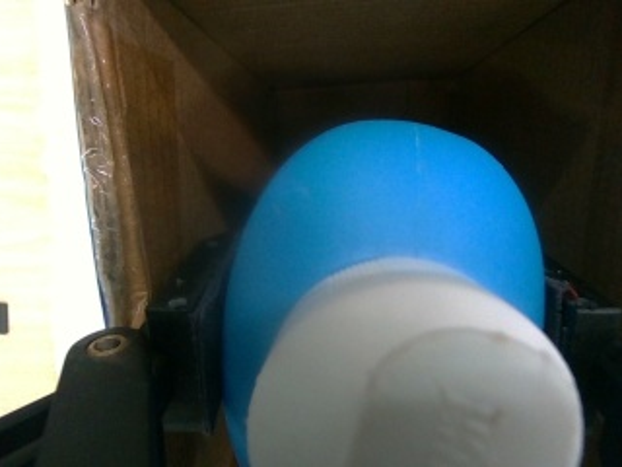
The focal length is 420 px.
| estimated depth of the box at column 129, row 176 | 66 millimeters. |
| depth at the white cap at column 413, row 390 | 47 millimeters. |
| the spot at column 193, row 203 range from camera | 88 millimeters. |
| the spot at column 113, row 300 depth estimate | 67 millimeters. |
